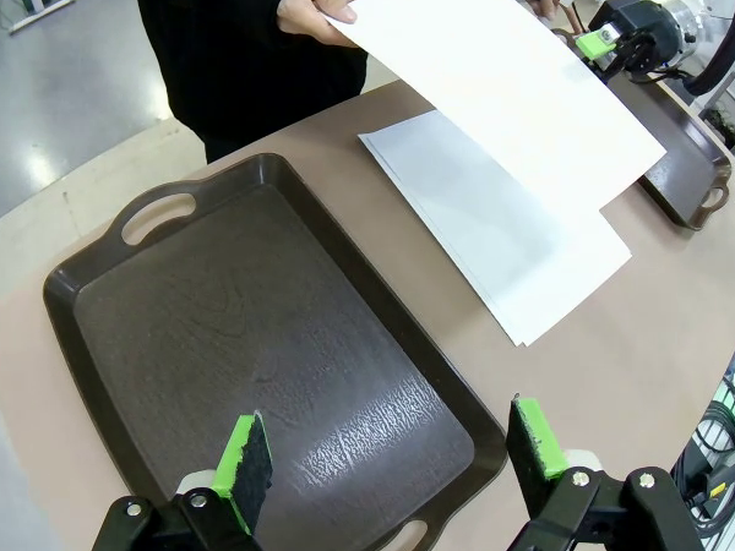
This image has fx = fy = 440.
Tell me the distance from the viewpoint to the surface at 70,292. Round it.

Estimated at 15 in.

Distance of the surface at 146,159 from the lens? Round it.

I'd say 59 in.

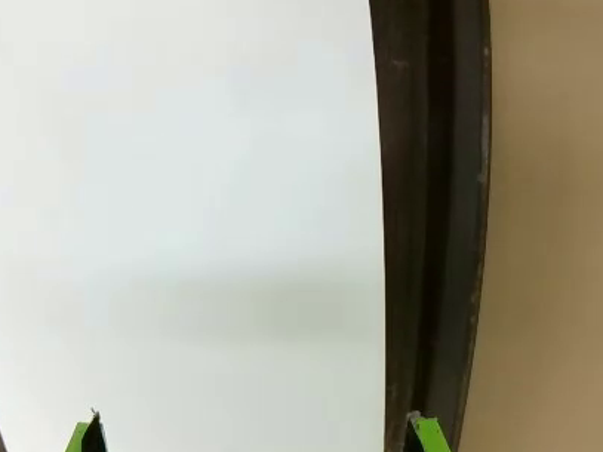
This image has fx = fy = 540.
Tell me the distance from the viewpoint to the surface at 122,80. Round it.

Estimated at 8 in.

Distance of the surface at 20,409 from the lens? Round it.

I'd say 10 in.

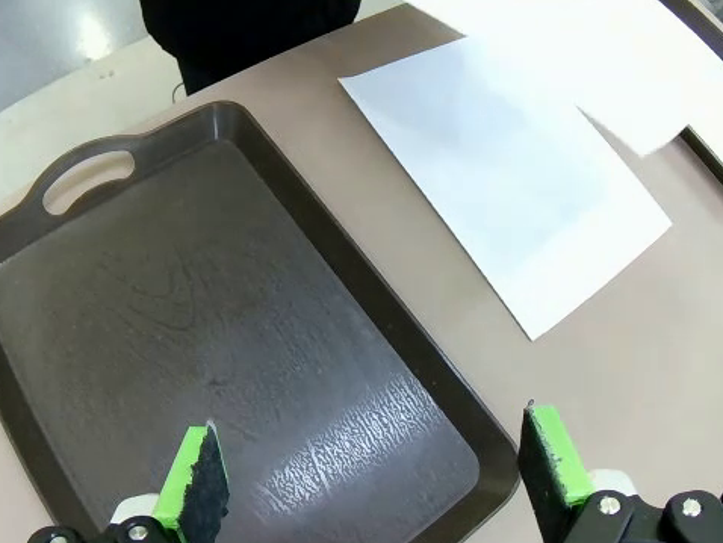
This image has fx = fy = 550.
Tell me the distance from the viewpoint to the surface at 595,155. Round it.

Estimated at 21 in.

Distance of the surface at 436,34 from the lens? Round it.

I'd say 22 in.

